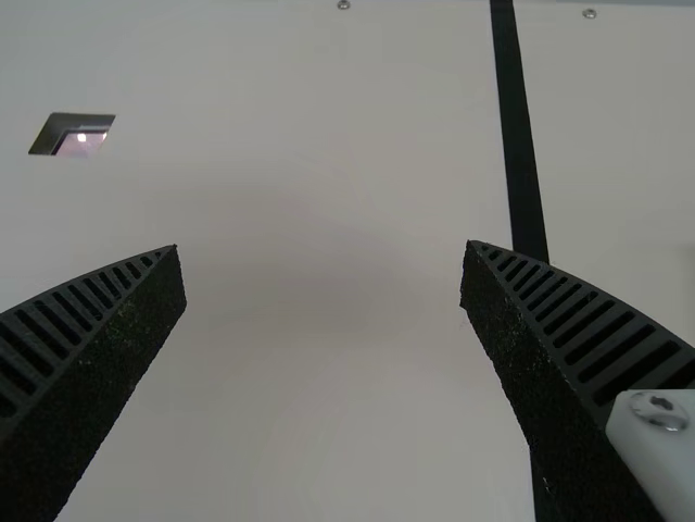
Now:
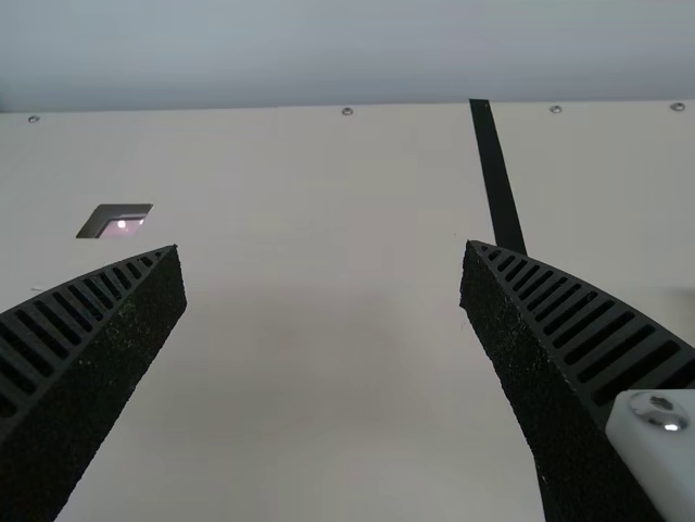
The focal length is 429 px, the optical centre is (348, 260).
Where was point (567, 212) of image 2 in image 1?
[589, 147]
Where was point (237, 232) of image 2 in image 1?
[215, 154]
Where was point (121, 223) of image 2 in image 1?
[80, 136]
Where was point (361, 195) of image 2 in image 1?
[358, 114]
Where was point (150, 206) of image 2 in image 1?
[113, 117]
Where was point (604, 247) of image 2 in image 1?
[625, 191]
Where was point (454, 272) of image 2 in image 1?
[458, 213]
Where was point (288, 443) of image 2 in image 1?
[273, 398]
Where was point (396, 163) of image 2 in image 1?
[400, 76]
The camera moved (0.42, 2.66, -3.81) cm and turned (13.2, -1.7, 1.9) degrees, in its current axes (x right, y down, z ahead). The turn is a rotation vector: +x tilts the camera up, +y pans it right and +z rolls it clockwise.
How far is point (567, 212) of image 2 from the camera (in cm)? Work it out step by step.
In image 1: (589, 147)
Lens distortion: small
Without the rotation = (589, 147) rotated by (-13.2, 1.7, -1.9) degrees = (595, 239)
Shift in x = 595 - 567 = 28 px
Pixels from centre = 595 - 348 = 247 px
Depth = (focal length * move right - pixels from centre * move ahead) / shift = (429 * 0.42 - 247 * (-3.81)) / 28 = (180.18 - (-941.07)) / 28 = 1121.25 / 28 = 40.0 cm
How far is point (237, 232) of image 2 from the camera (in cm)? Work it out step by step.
In image 1: (215, 154)
Lens distortion: small
Without the rotation = (215, 154) rotated by (-13.2, 1.7, -1.9) degrees = (231, 259)
Shift in y = 259 - 232 = 27 px
Pixels from centre = 259 - 260 = -1 px
Depth = (focal length * move down - pixels from centre * move ahead) / shift = (429 * 2.66 - (-1) * (-3.81)) / 27 = (1141.14 - 3.81) / 27 = 1137.33 / 27 = 42.1 cm
